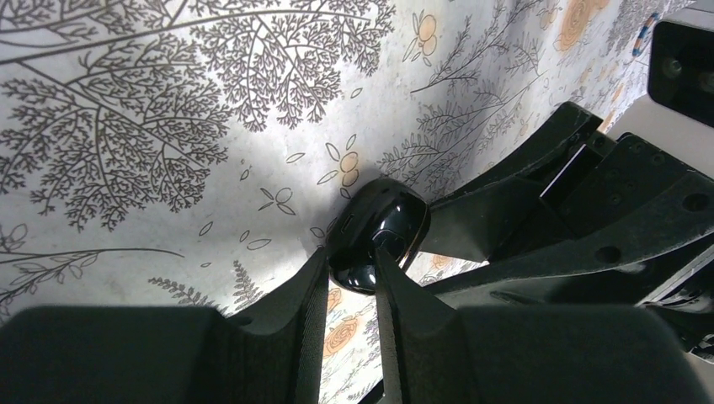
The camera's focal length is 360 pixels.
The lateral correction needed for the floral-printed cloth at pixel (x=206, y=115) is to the left.
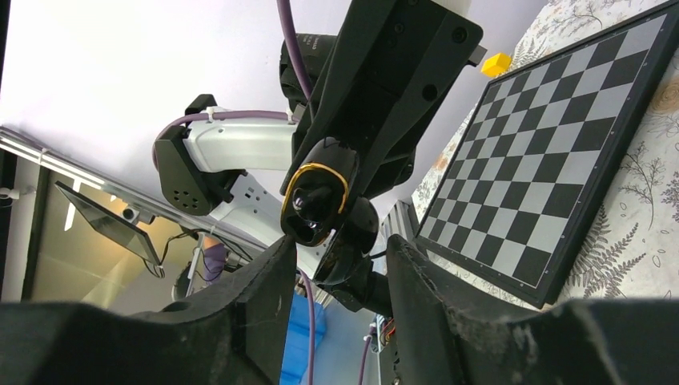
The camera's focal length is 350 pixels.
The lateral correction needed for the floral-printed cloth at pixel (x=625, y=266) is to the right.
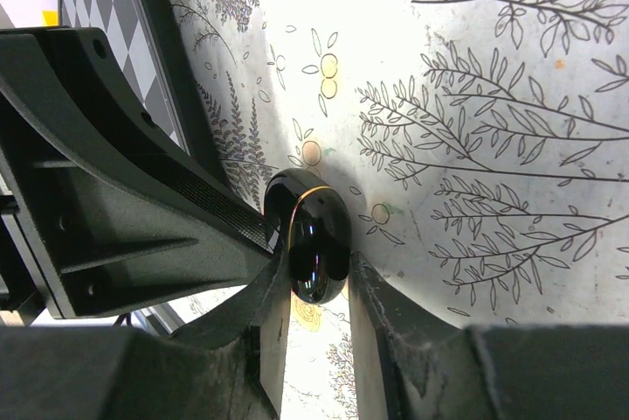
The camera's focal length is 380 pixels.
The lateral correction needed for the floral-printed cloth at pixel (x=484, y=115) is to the right.
